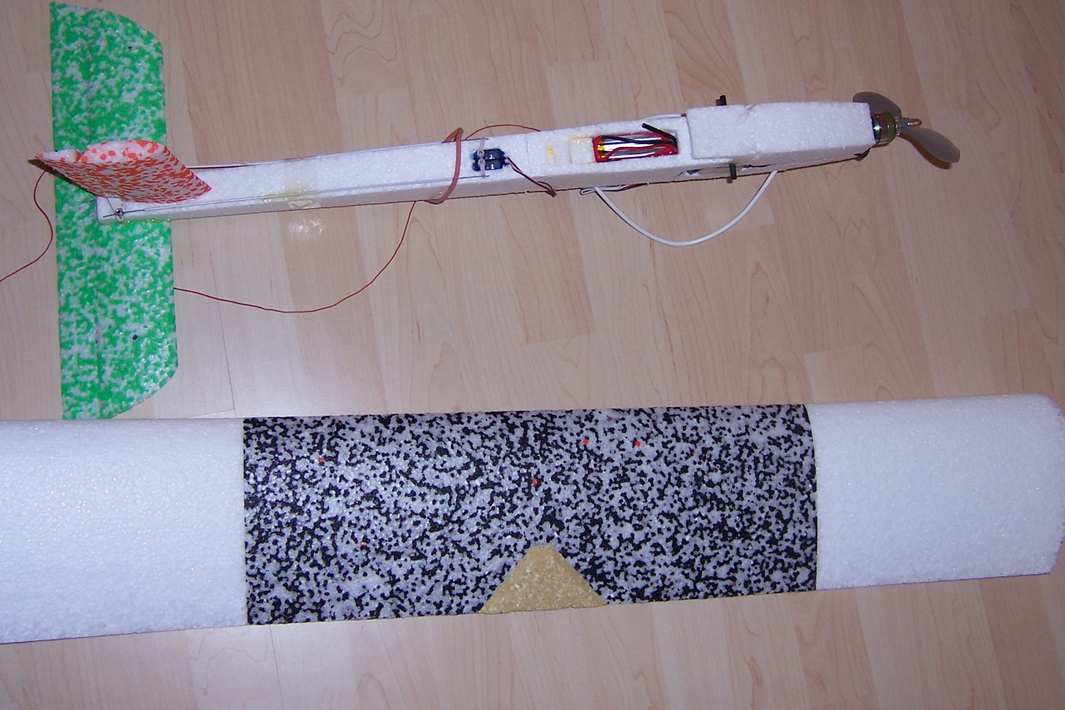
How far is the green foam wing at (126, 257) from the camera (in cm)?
101.2
